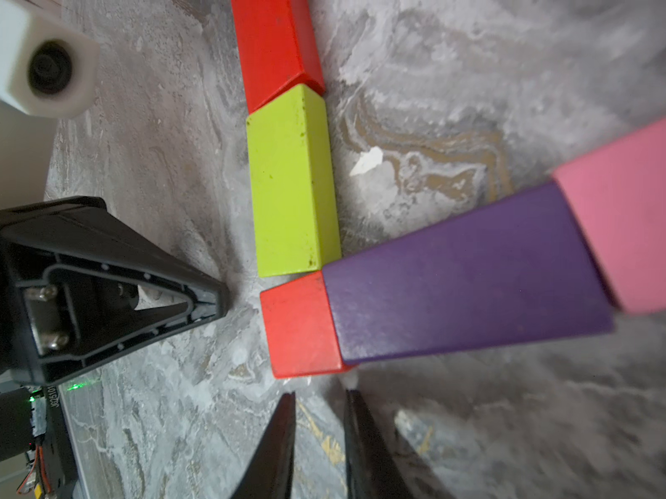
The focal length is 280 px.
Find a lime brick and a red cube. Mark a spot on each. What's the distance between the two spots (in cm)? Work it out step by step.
Lime brick: at (292, 183), depth ~ 9.7 cm
Red cube: at (300, 324), depth ~ 9.3 cm
Gap in the image plane ~ 4.4 cm
Depth gap = 9.7 - 9.3 = 0.4 cm
Straight-line distance = sqrt(gap in the image plane**2 + depth gap**2) = sqrt(4.4**2 + 0.4**2) = 4.4 cm
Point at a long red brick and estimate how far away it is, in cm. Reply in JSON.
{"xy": [274, 48], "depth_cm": 10.3}
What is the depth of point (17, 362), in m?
0.113
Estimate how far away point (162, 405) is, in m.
0.174
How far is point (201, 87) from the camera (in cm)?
15.8
